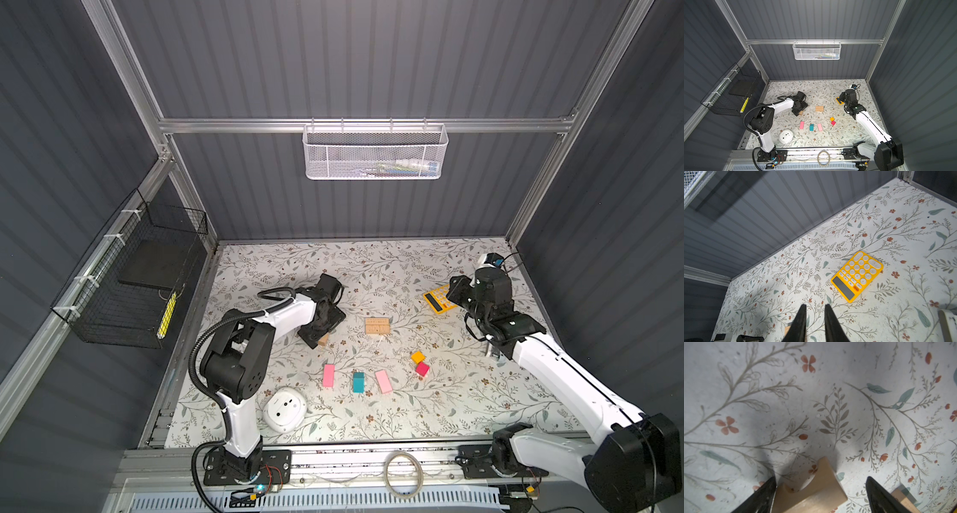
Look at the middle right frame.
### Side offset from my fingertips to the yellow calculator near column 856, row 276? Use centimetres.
right by 12 centimetres

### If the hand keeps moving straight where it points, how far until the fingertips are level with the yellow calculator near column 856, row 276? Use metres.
around 0.16 metres

